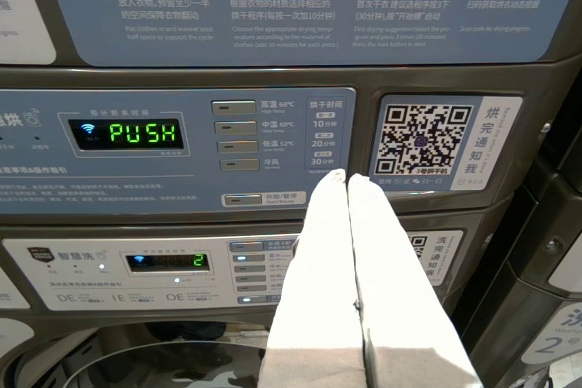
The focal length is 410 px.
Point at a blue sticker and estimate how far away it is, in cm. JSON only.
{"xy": [187, 25], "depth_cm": 22.3}
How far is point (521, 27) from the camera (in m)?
0.245
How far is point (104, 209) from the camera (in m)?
0.312
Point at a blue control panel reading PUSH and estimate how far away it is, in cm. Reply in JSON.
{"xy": [179, 151], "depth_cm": 27.9}
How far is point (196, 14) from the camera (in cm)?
21.9
